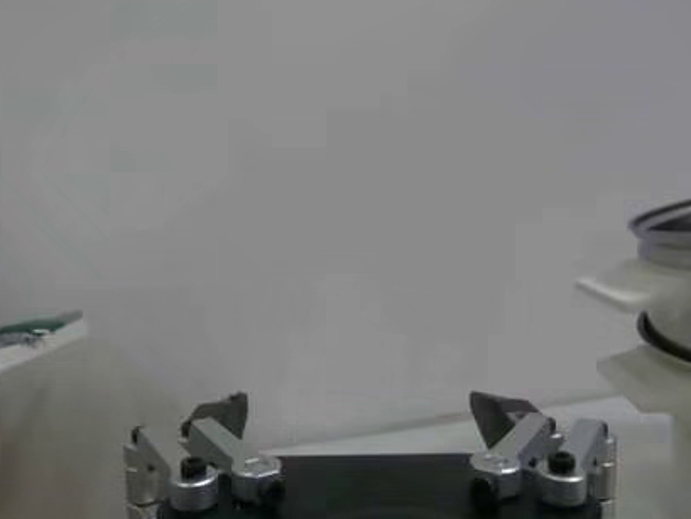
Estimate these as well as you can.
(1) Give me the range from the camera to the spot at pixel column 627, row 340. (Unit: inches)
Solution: 25.2 in
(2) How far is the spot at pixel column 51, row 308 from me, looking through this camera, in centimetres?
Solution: 69.6 cm
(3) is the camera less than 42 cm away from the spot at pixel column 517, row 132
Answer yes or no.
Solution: no
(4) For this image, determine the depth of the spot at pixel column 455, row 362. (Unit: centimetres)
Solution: 65.9 cm
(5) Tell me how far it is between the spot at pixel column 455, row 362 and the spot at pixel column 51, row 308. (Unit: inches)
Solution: 20.1 in
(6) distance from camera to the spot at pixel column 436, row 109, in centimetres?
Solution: 62.6 cm
